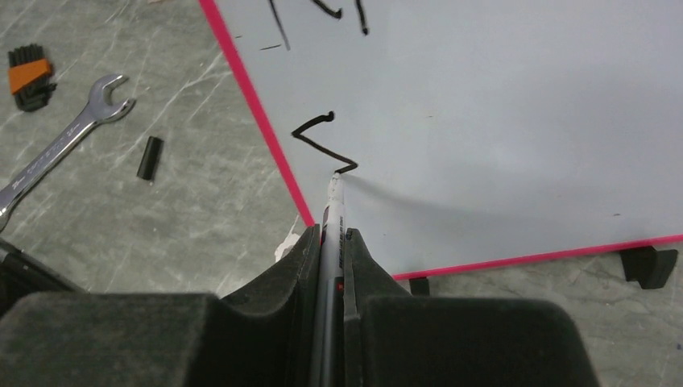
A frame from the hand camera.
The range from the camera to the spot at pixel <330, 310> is 9.4 cm.
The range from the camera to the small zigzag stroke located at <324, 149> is 17.7 cm.
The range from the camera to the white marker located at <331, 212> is 15.2 cm.
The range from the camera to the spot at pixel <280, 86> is 15.4 cm.
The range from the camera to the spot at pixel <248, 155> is 31.7 cm.
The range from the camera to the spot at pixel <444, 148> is 17.8 cm.
